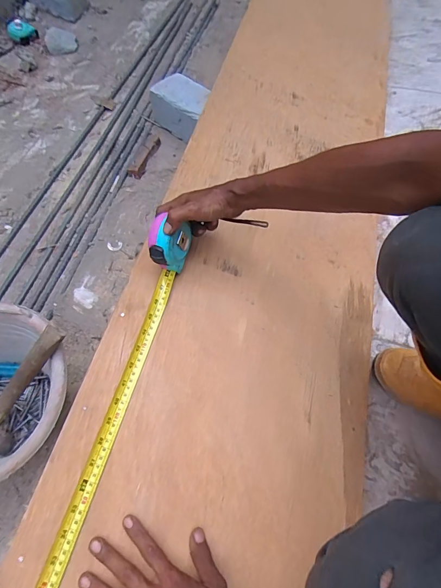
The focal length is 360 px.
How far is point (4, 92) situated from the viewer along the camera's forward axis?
43.91 inches

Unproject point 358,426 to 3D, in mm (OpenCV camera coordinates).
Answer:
(203, 195, 522)

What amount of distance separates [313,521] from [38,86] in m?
1.36

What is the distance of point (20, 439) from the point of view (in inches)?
22.84

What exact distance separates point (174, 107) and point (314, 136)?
0.36 meters

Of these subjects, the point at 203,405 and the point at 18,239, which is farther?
the point at 18,239

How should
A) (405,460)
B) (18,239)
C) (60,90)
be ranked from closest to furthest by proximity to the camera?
(405,460) < (18,239) < (60,90)

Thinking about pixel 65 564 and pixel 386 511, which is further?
pixel 65 564

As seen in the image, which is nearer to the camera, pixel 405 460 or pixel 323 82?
pixel 405 460

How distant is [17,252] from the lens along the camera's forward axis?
79.8 centimetres

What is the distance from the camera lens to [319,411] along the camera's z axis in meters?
0.52

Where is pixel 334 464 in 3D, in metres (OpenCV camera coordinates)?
(0.158, 0.236, 0.491)

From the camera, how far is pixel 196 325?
53.8 cm

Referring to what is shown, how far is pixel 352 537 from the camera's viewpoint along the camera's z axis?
0.26m

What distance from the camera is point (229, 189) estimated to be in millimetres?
483

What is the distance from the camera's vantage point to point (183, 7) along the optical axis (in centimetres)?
133.3

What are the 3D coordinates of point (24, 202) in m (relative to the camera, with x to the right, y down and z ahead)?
(-0.484, -0.226, 0.878)

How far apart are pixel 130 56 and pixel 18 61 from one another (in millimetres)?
367

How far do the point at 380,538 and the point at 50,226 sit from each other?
836 mm

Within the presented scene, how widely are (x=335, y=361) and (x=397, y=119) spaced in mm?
760

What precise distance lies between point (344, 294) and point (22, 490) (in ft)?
2.03

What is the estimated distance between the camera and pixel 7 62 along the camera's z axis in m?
1.19

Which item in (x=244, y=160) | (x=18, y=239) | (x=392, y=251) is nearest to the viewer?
(x=392, y=251)
